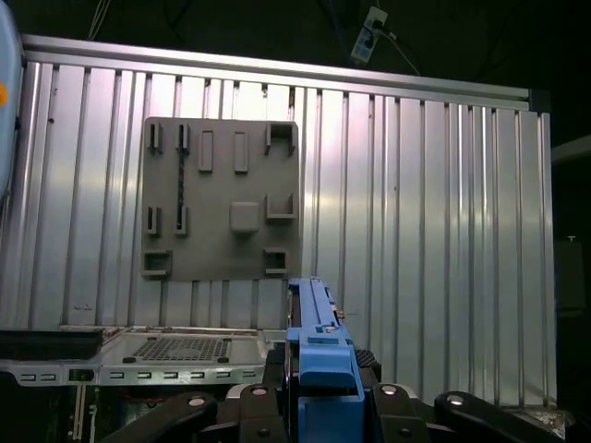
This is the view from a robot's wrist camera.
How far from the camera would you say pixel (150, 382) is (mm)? 306 mm
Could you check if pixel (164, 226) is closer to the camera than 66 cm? Yes
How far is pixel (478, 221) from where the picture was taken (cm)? 55.1 cm
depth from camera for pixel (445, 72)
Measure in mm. 1495 mm
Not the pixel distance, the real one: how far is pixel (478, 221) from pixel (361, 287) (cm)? 21.0 cm
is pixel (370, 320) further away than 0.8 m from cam No
